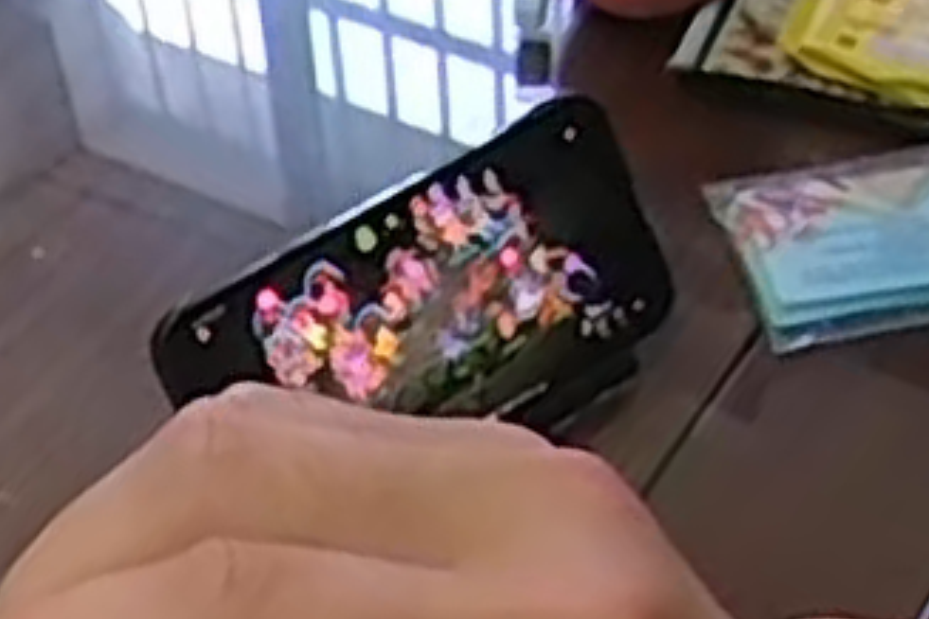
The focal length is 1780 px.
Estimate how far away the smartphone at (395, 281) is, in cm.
52.6
